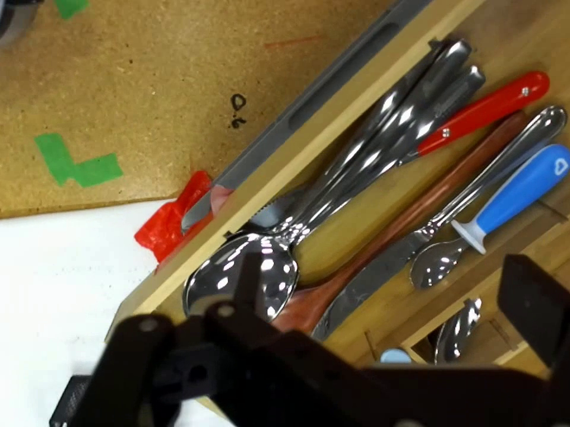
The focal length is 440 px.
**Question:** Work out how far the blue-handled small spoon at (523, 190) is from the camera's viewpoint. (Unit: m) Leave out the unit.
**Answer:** 0.261

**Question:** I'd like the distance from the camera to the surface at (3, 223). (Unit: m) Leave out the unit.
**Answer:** 0.398

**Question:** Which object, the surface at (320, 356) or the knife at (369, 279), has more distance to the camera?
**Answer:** knife at (369, 279)

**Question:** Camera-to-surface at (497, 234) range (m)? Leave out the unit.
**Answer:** 0.283

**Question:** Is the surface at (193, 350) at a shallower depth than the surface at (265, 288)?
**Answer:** yes

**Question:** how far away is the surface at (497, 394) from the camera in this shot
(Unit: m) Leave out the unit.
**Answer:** 0.085

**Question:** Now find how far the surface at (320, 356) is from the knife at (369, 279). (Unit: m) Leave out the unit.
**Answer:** 0.206

